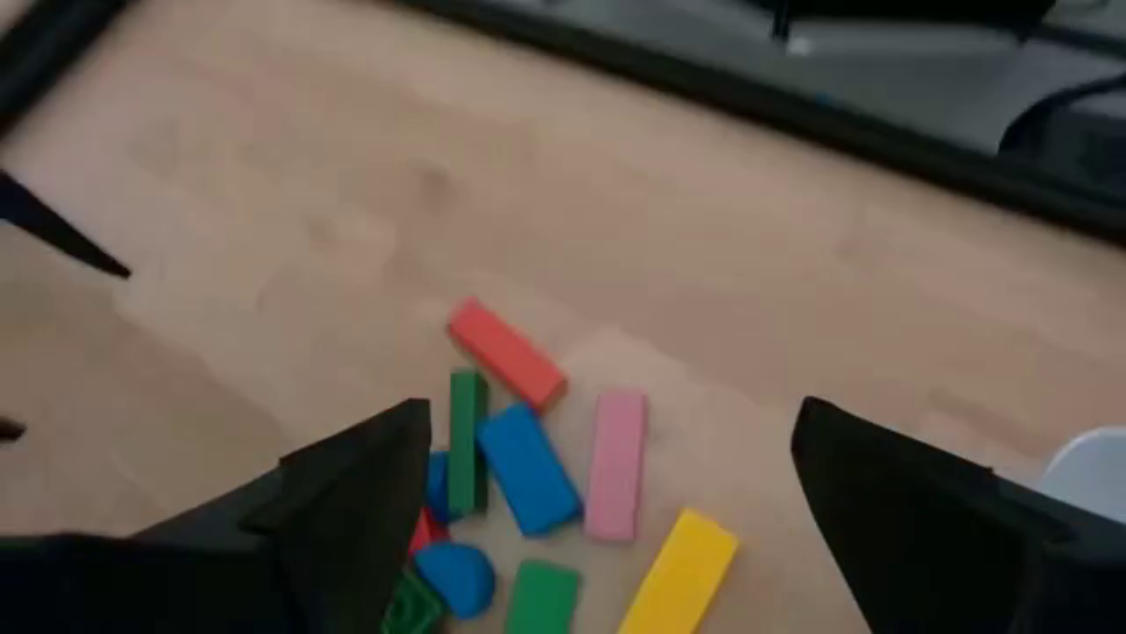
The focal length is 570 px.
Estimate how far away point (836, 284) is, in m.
0.314
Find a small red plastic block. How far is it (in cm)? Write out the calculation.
Pixel: (498, 346)
Edges: (491, 370), (521, 336)
Span in pixels = sqrt((521 - 491)**2 + (370 - 336)**2) = 45 px
Actual span ~ 2.5 cm
Distance from the camera = focal length * actual span / span in pixels = 570 * 2.5 / 45 = 31.7 cm
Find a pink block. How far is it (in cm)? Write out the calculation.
Pixel: (620, 420)
Edges: (608, 540), (623, 389)
Span in pixels = sqrt((623 - 608)**2 + (540 - 389)**2) = 152 px
Actual span ~ 7.5 cm
Distance from the camera = focal length * actual span / span in pixels = 570 * 7.5 / 152 = 28.1 cm
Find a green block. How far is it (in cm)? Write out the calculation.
Pixel: (546, 589)
Edges: (512, 594), (574, 607)
Span in pixels = sqrt((574 - 512)**2 + (607 - 594)**2) = 63 px
Actual span ~ 3.0 cm
Distance from the camera = focal length * actual span / span in pixels = 570 * 3.0 / 63 = 27.1 cm
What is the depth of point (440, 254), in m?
0.362
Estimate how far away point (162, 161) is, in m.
0.433
